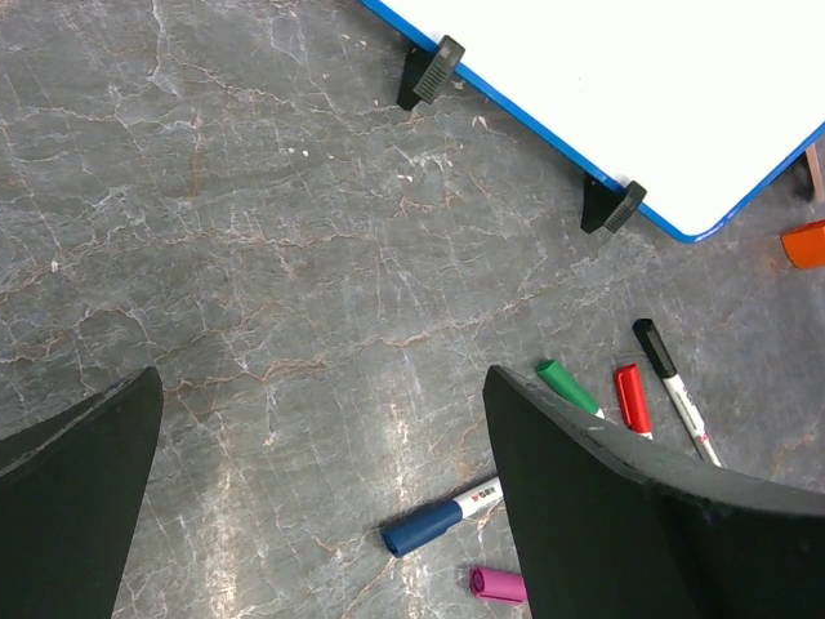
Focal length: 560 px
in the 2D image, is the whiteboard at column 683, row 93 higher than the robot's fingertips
Yes
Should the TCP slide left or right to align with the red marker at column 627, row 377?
Right
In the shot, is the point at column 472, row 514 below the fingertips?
Yes
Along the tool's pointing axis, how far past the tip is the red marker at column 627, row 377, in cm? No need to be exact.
11 centimeters
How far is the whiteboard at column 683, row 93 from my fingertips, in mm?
295 millimeters
